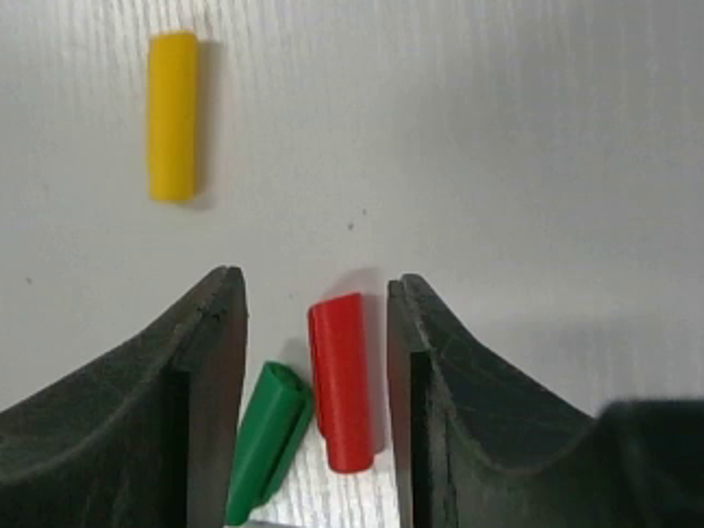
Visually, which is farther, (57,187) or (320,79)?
(57,187)

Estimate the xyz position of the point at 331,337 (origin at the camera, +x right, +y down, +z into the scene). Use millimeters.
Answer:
(-5, 17, 199)

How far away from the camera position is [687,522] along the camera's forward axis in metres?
0.03

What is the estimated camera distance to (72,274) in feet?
0.75

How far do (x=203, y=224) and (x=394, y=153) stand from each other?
53 millimetres

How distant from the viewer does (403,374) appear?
9.7 centimetres

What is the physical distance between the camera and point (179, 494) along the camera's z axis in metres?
0.09

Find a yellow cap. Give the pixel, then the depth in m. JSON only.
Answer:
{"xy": [172, 116], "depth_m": 0.205}

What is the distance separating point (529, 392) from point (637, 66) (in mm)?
109

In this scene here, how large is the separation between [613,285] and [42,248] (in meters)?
0.15

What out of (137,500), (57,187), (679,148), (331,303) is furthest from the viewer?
(57,187)

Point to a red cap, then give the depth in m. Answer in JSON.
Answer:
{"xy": [337, 381], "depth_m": 0.200}

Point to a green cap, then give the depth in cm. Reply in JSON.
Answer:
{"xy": [270, 440], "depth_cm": 20.8}

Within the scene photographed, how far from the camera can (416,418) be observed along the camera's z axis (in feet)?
0.28

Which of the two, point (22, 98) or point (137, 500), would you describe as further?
point (22, 98)

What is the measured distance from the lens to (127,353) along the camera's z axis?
0.10m

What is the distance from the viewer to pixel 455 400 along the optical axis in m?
0.09

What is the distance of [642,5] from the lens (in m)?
0.18

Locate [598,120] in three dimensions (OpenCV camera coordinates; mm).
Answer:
(53, -31, 182)

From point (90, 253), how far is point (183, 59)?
0.195ft
